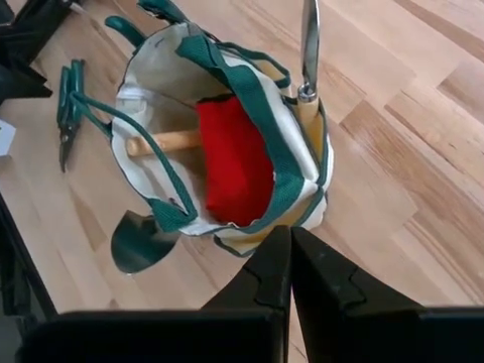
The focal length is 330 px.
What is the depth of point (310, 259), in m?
0.079
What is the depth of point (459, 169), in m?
0.300
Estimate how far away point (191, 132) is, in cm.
30.5
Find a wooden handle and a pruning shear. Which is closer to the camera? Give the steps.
Wooden handle: pixel (177, 140), depth ~ 29.4 cm
Pruning shear: pixel (72, 80), depth ~ 48.6 cm
Compare the depths: 29.4 < 48.6
Answer: wooden handle
